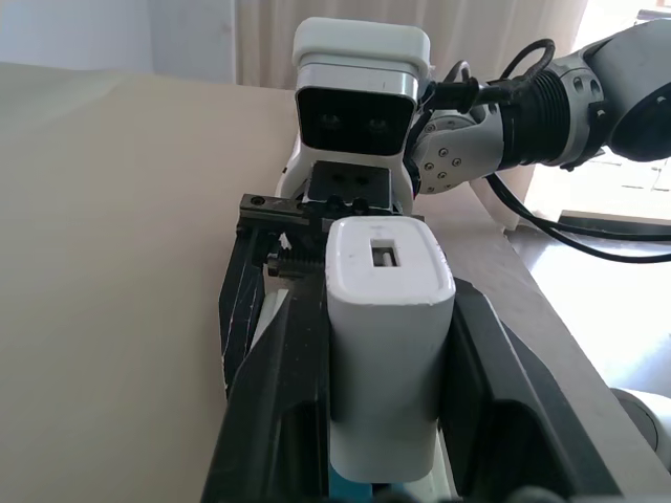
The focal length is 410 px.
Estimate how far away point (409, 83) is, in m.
0.14
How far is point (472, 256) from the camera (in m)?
0.27
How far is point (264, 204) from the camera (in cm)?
17.4
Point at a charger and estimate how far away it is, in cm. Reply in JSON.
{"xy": [387, 355], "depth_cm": 7.1}
